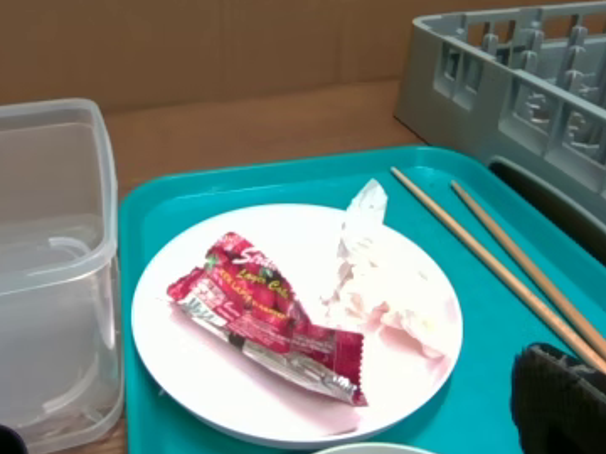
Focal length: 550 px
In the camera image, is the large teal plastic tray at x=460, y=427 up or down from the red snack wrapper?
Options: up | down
down
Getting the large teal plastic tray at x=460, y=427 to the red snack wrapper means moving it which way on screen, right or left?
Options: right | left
left
